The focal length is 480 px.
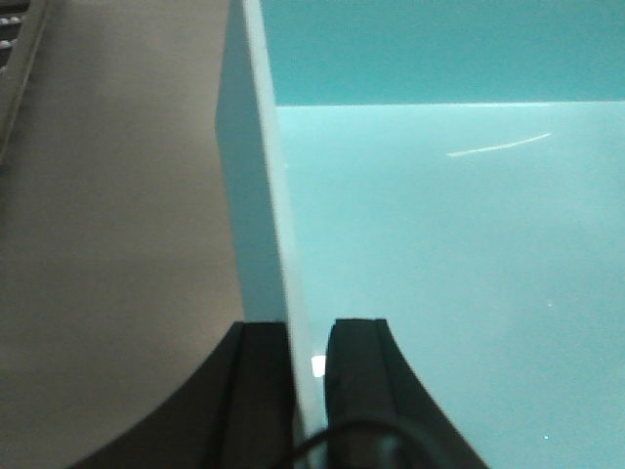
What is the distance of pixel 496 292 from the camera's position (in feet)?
0.724

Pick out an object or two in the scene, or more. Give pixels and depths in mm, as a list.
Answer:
- blue bin (439, 244): 222 mm

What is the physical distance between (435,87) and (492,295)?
0.104 m

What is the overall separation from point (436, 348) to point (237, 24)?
0.152 meters

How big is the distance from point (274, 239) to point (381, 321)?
0.095 feet

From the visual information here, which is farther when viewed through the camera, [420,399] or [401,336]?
[401,336]

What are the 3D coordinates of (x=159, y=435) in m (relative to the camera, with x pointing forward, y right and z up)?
(0.070, -0.020, -0.032)

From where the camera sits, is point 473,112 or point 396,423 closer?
point 396,423

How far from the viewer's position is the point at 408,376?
85mm

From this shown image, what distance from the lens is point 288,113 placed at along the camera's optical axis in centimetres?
24.0

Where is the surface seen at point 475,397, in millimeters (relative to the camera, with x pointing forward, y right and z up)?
(203, 73, -77)

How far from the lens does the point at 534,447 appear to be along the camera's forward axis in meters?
0.198

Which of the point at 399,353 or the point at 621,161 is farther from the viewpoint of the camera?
the point at 621,161

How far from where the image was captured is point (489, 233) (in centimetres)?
22.8

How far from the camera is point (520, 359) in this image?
21.2 centimetres

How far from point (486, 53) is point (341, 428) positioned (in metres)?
0.207

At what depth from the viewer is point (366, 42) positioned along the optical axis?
21.2 cm

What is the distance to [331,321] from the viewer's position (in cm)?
21.0
